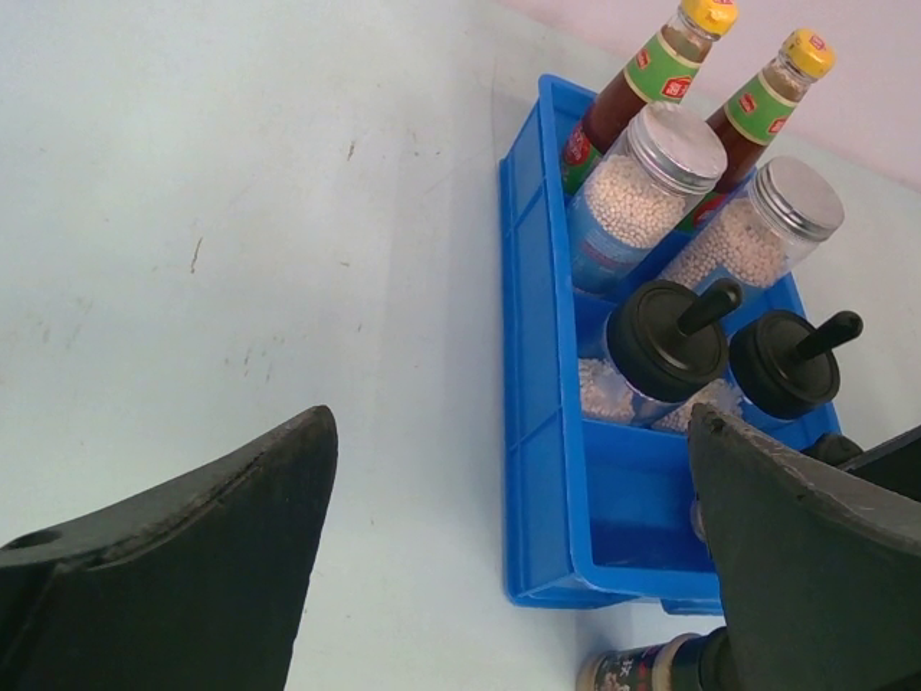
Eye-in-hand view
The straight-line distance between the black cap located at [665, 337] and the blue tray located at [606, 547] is 136 mm.
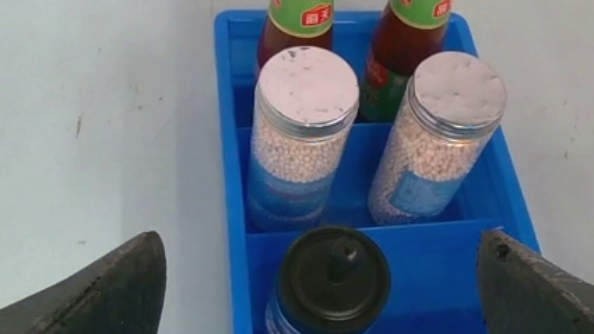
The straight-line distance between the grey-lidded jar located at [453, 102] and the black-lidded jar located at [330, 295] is 131 mm.
